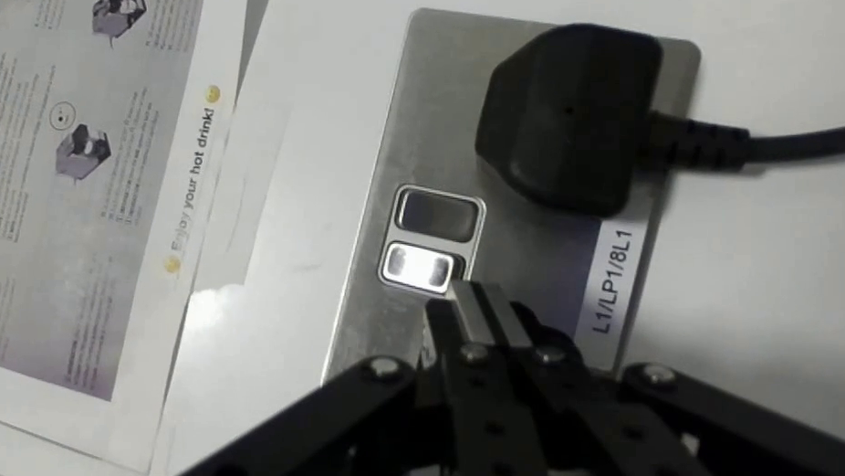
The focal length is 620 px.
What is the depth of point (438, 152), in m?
0.20
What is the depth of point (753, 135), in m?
0.18
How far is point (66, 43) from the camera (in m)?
0.24
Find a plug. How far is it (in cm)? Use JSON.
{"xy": [563, 127], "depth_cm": 16.6}
